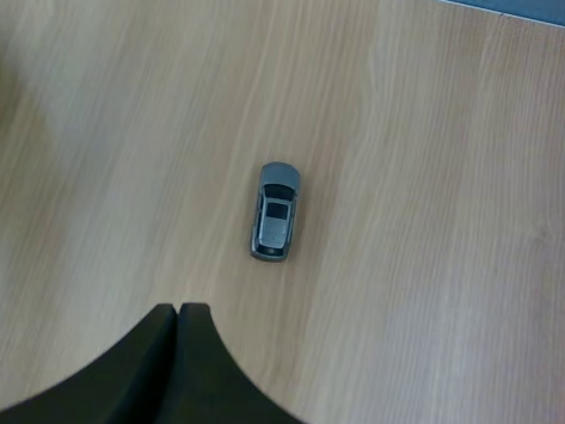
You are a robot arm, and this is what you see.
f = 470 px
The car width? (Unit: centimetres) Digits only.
2.4

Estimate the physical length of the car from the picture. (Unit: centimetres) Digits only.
6.7

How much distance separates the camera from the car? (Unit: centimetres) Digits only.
30.8

